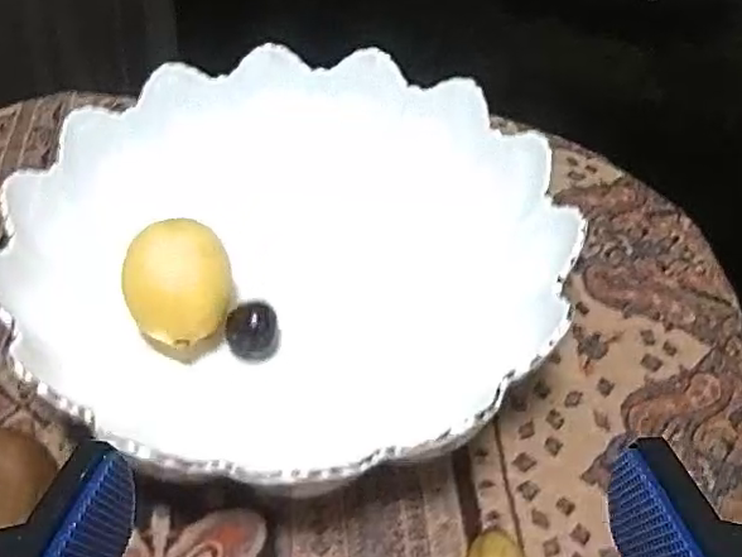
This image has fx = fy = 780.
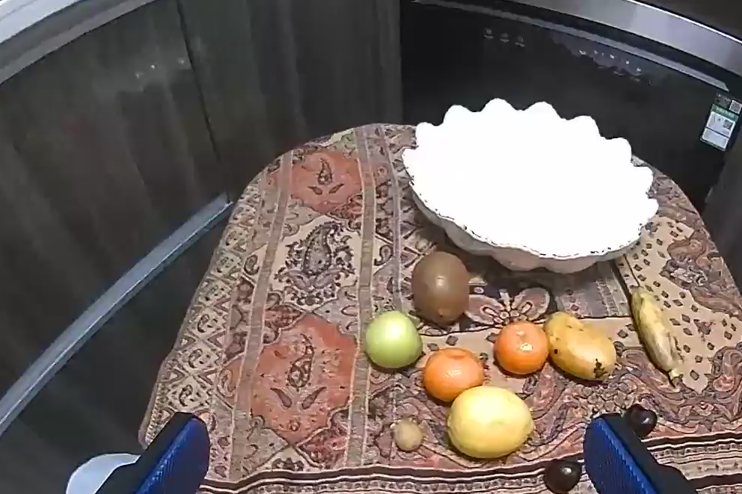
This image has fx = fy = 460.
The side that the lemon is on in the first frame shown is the left.
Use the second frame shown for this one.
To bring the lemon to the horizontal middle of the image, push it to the left.
